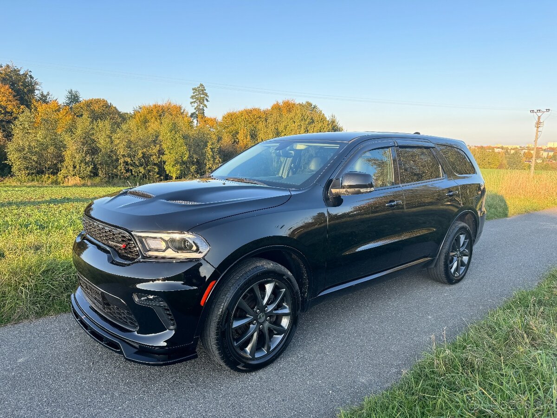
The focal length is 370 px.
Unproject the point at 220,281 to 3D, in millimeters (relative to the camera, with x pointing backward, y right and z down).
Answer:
(-2502, -391, 491)

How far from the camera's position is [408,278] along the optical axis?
5055 millimetres

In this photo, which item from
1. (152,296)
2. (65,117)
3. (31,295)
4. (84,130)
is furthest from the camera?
(65,117)

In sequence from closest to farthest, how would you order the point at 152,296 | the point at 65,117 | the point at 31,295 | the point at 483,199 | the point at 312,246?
the point at 152,296 < the point at 312,246 < the point at 31,295 < the point at 483,199 < the point at 65,117

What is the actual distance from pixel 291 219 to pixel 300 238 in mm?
167

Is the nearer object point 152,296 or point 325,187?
point 152,296

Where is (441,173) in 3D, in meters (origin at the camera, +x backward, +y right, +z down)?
(-4.51, 1.99, -0.44)

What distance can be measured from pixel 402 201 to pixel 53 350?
11.2 ft

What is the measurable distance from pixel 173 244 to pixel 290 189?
1159mm

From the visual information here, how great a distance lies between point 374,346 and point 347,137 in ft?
6.59

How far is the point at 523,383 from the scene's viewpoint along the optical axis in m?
2.04

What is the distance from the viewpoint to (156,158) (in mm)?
44625

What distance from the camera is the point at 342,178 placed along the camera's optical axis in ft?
10.4

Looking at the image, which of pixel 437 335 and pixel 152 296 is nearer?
pixel 152 296

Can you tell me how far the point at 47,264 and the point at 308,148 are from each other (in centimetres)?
312

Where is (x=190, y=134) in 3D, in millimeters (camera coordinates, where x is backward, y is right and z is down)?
(-49312, -11725, -9930)

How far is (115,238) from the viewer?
8.41 ft

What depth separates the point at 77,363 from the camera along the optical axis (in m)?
2.82

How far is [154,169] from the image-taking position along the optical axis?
45.1 metres

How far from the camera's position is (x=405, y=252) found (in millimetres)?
3939

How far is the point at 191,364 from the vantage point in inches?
113

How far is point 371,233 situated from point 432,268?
5.69 feet

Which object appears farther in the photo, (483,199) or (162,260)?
(483,199)
